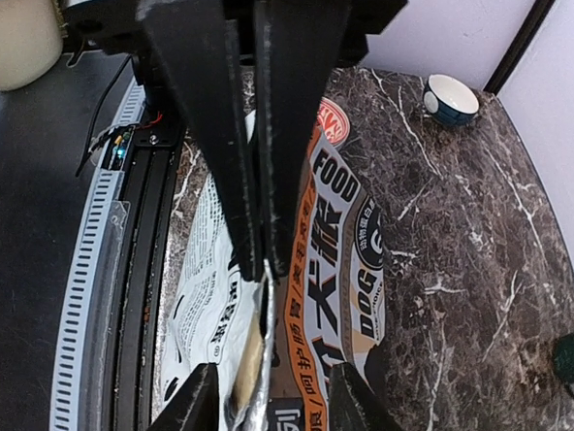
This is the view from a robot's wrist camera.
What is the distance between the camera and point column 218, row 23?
6.2 cm
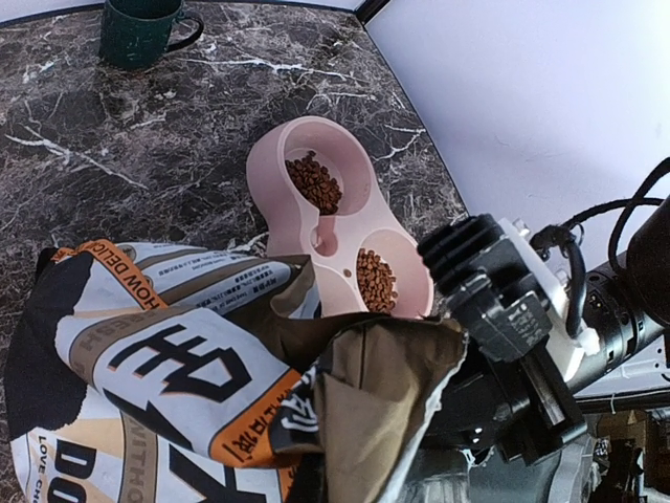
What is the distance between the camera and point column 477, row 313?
8.3 cm
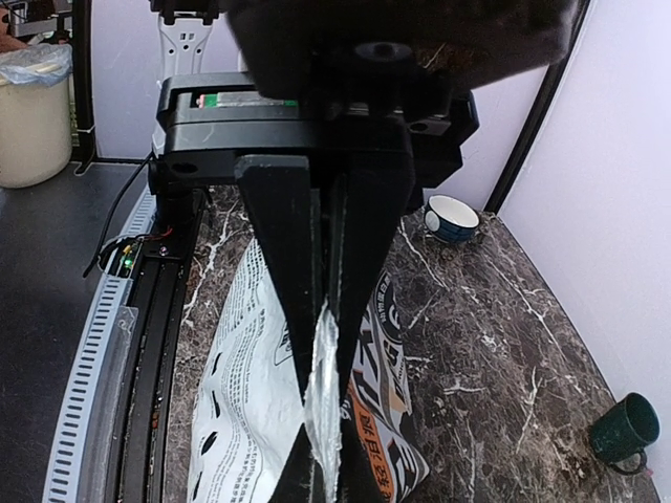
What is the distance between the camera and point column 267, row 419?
13.3 cm
